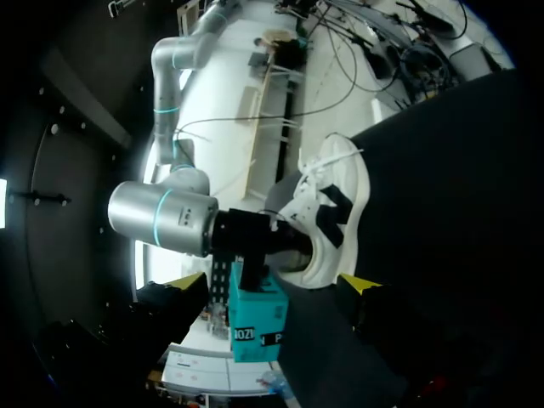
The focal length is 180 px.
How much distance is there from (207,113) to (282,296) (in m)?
3.645

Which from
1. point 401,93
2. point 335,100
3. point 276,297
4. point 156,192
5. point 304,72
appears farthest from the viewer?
point 304,72

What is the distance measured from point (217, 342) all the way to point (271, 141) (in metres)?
4.230

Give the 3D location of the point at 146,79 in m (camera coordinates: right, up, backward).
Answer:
(-2.562, 2.624, -2.236)

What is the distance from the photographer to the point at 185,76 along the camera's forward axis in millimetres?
2792

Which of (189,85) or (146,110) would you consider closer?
(146,110)

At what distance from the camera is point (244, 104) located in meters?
3.282

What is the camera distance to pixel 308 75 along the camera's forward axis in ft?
9.020

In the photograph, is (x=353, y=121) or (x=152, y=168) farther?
(x=152, y=168)

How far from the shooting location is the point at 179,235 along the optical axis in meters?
0.221

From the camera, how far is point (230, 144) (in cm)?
320.9

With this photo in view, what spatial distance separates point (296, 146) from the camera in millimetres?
2957

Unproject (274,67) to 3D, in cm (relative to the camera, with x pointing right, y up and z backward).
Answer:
(5.0, 306.1, -302.3)

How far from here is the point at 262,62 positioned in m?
3.195

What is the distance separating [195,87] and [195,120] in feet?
3.020

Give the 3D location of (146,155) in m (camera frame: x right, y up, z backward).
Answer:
(-2.205, 0.920, -2.483)

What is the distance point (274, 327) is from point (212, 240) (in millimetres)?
422

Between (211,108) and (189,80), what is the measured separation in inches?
41.52

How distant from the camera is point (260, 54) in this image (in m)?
3.175

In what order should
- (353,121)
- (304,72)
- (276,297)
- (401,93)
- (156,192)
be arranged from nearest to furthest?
(156,192)
(276,297)
(401,93)
(353,121)
(304,72)

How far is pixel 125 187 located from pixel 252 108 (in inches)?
146.16

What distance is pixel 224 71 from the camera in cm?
317.0

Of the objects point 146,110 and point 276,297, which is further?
point 146,110
